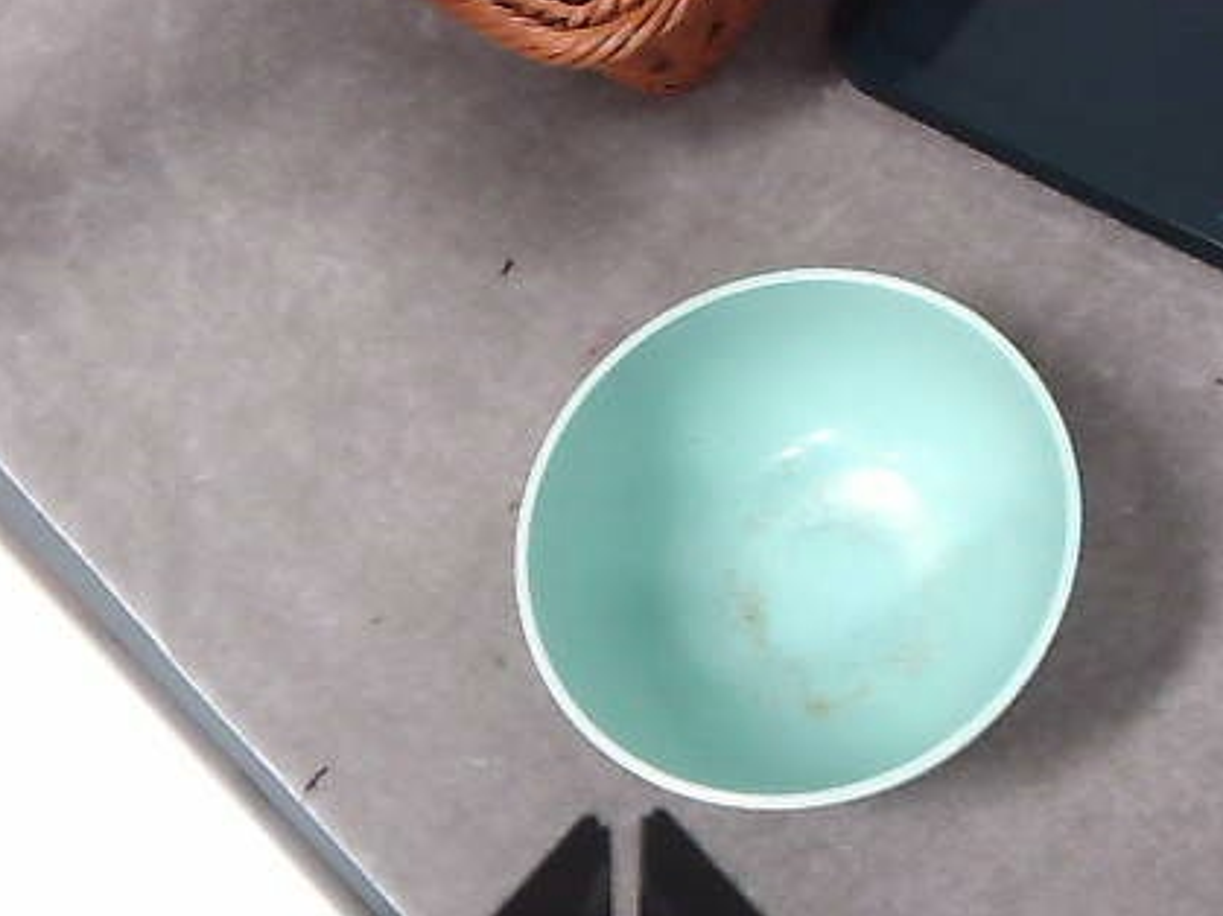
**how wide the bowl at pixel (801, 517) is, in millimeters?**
Roughly 124 millimeters.

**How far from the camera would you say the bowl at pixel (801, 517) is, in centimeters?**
About 33 centimeters from the camera.

